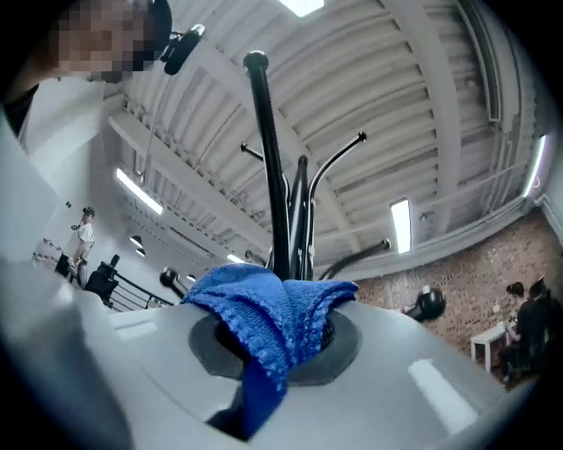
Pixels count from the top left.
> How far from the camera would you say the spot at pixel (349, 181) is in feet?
approximately 5.8ft
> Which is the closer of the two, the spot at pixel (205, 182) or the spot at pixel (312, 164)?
the spot at pixel (312, 164)
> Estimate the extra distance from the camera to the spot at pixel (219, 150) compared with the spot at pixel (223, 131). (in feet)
approximately 0.8ft
